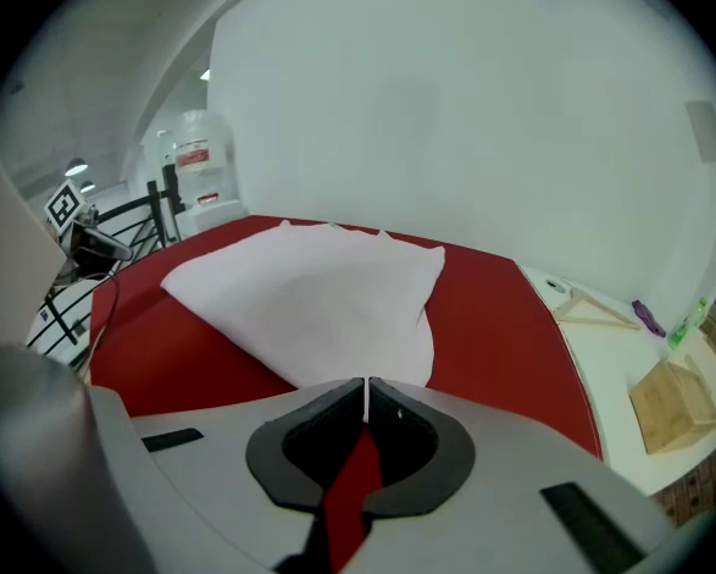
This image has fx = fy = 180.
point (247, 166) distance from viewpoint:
74.2 centimetres.
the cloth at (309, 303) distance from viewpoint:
25.7 centimetres.
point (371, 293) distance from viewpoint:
28.5 centimetres.
